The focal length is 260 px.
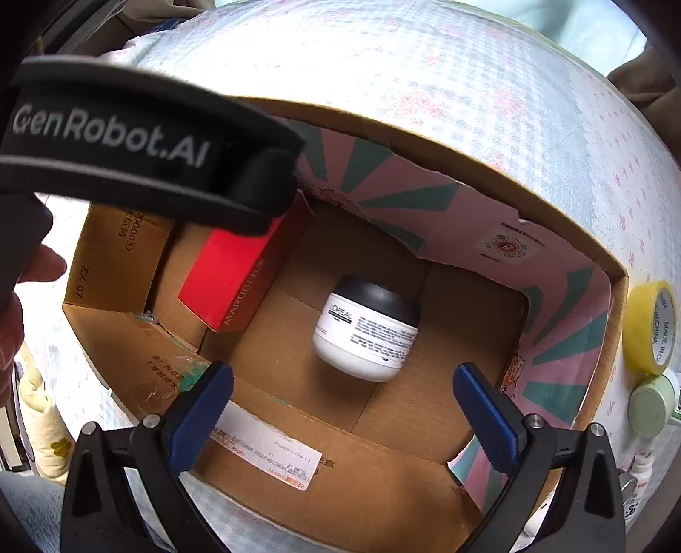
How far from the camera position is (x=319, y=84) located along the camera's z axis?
0.204 metres

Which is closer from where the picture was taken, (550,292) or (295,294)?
(550,292)

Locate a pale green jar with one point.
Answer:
[652,406]

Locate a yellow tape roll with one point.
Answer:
(649,325)

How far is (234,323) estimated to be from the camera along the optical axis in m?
0.162

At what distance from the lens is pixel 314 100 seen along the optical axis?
202 mm

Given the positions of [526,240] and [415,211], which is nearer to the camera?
[526,240]

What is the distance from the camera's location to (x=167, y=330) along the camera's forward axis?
191mm

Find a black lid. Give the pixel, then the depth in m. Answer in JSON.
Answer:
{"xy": [379, 297], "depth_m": 0.126}

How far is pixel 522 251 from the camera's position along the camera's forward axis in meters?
0.105

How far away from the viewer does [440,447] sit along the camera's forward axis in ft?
0.486

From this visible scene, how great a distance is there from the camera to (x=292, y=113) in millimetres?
103

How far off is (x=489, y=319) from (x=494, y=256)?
5.1cm

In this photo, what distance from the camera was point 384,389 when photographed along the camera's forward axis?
16.1 centimetres

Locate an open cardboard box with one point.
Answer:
[613,272]

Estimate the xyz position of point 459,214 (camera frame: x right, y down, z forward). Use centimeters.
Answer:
(5.5, -3.5, 10.9)

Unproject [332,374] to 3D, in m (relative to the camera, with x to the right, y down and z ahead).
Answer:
(-0.005, 0.057, 0.166)

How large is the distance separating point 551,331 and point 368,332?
10.7cm

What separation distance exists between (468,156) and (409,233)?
7.2 centimetres

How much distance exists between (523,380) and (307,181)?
0.184 meters

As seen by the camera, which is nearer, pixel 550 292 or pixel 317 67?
pixel 550 292

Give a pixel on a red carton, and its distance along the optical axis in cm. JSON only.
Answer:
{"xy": [238, 272], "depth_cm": 14.7}
